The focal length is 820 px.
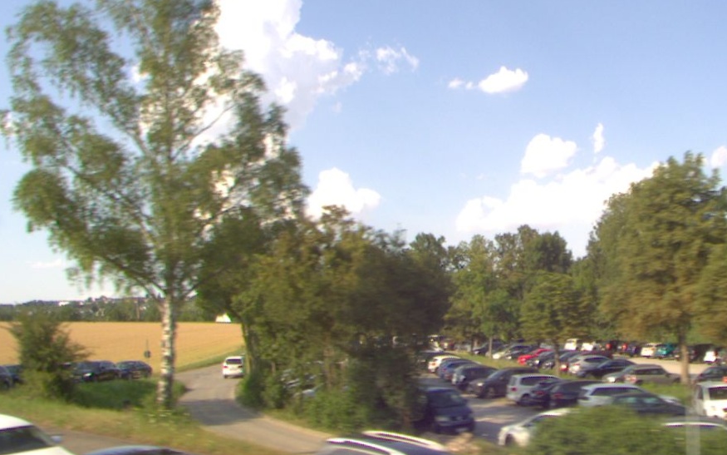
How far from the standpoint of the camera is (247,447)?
2136 centimetres

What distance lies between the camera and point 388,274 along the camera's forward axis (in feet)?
104

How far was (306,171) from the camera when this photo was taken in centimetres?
2805

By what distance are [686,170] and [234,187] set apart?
24975mm

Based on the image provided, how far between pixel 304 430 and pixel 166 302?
10495mm

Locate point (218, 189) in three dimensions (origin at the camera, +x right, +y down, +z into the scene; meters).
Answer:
(-4.57, -1.10, 27.93)

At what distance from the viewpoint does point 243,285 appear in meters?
48.6

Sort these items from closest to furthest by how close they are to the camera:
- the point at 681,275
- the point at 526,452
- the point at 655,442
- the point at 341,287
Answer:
1. the point at 655,442
2. the point at 526,452
3. the point at 341,287
4. the point at 681,275

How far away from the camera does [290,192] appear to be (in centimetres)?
2695

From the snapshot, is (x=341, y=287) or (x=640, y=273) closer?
(x=341, y=287)

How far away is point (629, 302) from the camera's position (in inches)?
1661

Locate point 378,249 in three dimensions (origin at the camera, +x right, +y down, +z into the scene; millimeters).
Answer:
(628, 872, 32122)

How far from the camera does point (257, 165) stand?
2931 centimetres

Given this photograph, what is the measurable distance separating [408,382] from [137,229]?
37.8 feet

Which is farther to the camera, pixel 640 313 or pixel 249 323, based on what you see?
pixel 249 323

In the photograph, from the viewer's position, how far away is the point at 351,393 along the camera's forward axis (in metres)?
32.5

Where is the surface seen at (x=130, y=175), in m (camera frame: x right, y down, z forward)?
(-6.85, -1.41, 26.44)

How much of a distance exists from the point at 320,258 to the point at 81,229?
11.1m

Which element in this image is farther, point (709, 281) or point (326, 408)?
point (326, 408)

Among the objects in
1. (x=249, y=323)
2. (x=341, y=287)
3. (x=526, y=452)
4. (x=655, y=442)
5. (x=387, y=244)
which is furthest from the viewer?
(x=249, y=323)

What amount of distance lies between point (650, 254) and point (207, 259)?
23.7 meters

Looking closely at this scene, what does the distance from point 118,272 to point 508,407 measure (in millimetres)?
23141

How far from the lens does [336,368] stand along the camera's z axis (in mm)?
37218
